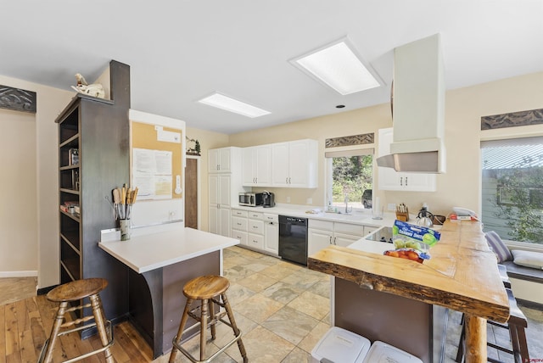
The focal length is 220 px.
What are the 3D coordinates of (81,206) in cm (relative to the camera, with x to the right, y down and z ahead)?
(-174, 23, 204)

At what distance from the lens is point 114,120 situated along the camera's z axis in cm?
223

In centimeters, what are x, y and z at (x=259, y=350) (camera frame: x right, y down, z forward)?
(-11, 149, 196)

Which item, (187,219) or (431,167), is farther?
(187,219)

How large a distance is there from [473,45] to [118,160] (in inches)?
139

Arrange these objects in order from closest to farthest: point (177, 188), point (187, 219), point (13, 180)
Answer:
point (177, 188)
point (13, 180)
point (187, 219)

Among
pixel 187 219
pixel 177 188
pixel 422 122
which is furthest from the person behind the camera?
pixel 187 219

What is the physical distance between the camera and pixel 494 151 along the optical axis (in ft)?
9.35

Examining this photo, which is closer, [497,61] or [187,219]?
[497,61]

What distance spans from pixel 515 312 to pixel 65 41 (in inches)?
156

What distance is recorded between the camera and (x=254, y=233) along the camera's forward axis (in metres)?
4.56

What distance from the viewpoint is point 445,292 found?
101 centimetres

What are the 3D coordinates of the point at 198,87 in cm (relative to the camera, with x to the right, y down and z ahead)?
(-97, -124, 296)

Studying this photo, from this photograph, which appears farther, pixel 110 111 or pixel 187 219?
pixel 187 219

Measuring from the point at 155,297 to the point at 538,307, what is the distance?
390 cm

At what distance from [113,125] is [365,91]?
3033 millimetres

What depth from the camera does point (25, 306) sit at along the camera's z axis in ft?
8.39

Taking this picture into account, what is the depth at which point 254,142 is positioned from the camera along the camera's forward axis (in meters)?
5.39

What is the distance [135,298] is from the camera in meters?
2.20

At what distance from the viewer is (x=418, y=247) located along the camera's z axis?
61.6 inches

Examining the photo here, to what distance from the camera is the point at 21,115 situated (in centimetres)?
319

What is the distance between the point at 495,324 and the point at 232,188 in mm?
4349

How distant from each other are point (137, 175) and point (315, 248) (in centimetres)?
281
